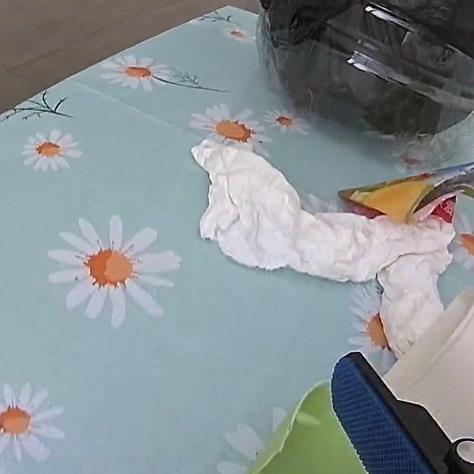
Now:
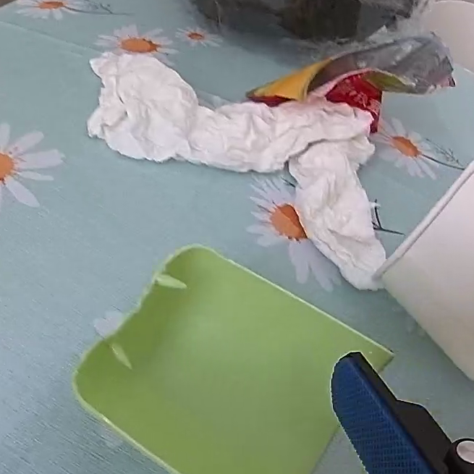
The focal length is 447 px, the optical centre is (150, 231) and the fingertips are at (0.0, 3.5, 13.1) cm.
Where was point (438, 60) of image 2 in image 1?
out of view
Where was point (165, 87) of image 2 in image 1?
[273, 190]
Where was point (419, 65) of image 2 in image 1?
out of view
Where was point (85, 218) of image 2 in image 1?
[207, 329]
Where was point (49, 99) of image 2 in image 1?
[155, 189]
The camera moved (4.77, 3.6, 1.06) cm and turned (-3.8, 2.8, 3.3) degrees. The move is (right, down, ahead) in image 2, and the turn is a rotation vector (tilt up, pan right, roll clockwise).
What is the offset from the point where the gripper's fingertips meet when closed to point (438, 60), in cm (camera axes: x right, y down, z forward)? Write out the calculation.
In image 1: out of view, so can't triangulate
Depth by eye ≈ 20.1 cm
Right of the camera ≈ 16.4 cm
Down from the camera ≈ -9.7 cm
Offset = (right, down, depth) − fingertips = (16.4, -9.7, 20.1) − (0.0, 3.5, 13.1) = (16.4, -13.2, 7.0) cm
Between the fingers? no
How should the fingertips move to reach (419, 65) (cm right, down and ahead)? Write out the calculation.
In image 1: out of view, so can't triangulate
Depth by eye ≈ 20.7 cm
Right of the camera ≈ 15.2 cm
Down from the camera ≈ -9.4 cm
Offset = (right, down, depth) − fingertips = (15.2, -9.4, 20.7) − (0.0, 3.5, 13.1) = (15.2, -12.9, 7.6) cm
Between the fingers? no
